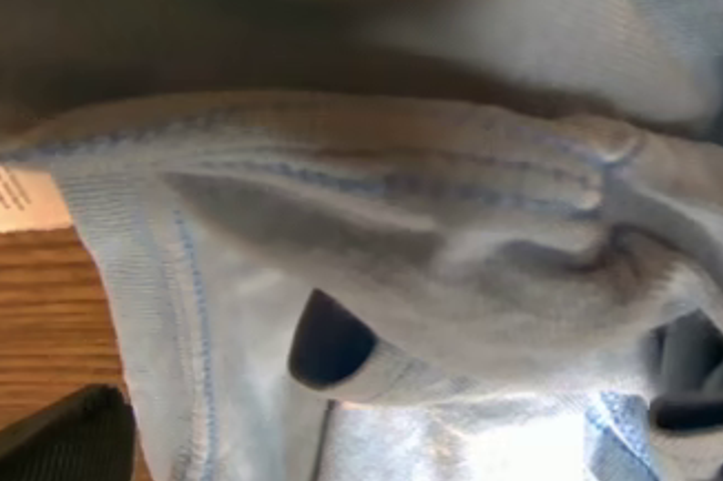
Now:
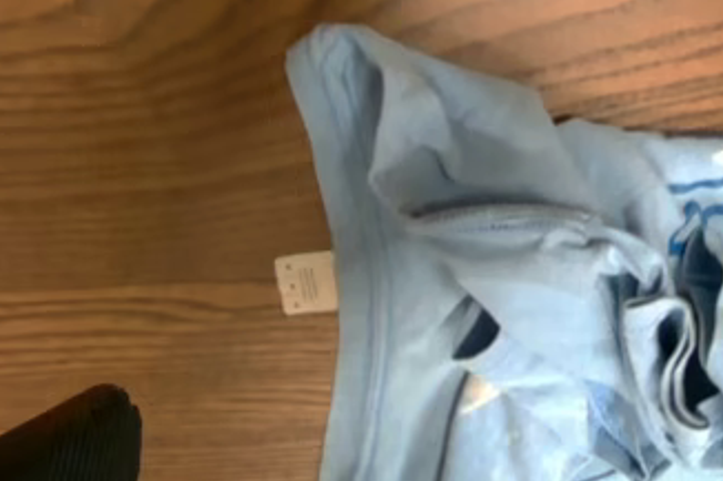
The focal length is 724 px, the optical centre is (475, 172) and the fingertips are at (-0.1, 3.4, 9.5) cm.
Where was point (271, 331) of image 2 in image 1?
[3, 271]
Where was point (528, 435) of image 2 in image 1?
[466, 458]
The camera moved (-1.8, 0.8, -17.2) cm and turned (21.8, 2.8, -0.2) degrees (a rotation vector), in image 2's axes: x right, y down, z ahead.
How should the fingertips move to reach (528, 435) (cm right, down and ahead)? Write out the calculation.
In image 1: (466, 458)
Lens distortion: small
Without the rotation = (466, 458) rotated by (-21.8, -2.8, 0.2) degrees = (421, 857)
Parallax in y = 857 - 435 = 422 px
Pixels from centre = 857 - 172 = 685 px
Depth = (focal length · move down - pixels from centre · move ahead) / parallax = (724 · 0.8 - 685 · (-17.2)) / 422 = (579.2 - (-11782)) / 422 = 12361.2 / 422 = 29.3 cm
Right of the camera = (x - centre x) · depth / focal length = (528 - 475) · 29.3 / 724 = 2.1 cm
Down from the camera = (y - centre y) · depth / focal length = (435 - 172) · 29.3 / 724 = 10.6 cm
Offset = (right, down, depth) - fingertips = (2.1, 10.6, 29.3) - (-0.1, 3.4, 9.5) = (2.2, 7.2, 19.8) cm
Is that point where the fingertips would close? no
